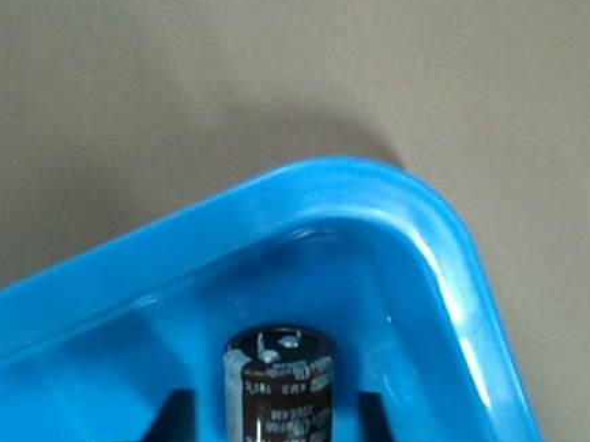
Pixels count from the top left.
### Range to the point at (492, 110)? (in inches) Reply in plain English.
Along the camera's viewing axis, the point at (492, 110) is 5.8 in out.

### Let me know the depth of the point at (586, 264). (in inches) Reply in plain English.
The distance from the camera to the point at (586, 264) is 6.3 in.

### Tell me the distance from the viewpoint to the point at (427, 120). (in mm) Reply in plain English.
From where the picture was taken, the point at (427, 120) is about 147 mm away.

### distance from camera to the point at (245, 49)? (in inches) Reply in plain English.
In this image, the depth of the point at (245, 49) is roughly 5.5 in.

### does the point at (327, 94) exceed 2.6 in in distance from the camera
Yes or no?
yes

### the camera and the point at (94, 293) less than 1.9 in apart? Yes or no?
no

